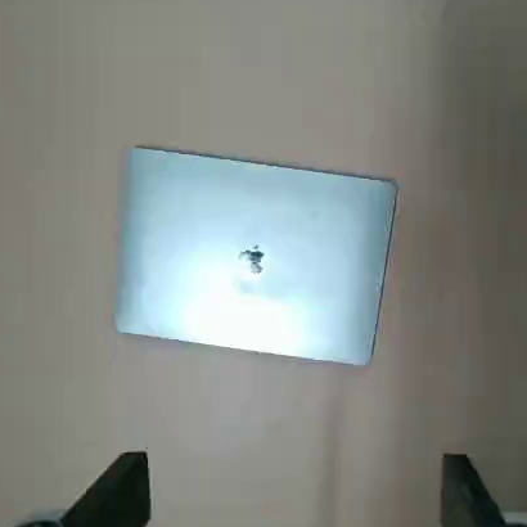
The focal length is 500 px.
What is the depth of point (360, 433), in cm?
60.6
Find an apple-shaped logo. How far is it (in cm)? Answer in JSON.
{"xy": [252, 259], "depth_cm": 58.0}
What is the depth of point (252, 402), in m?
0.604
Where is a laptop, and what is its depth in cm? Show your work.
Pixel: (298, 294)
Edge pixels: (122, 238), (384, 274)
Span in the image = sqrt((384 - 122)**2 + (274 - 238)**2) = 264 px
Actual span ~ 30.8 cm
Distance from the camera = focal length * actual span / span in the image = 500 * 30.8 / 264 = 58.3 cm
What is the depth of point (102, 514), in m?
0.113
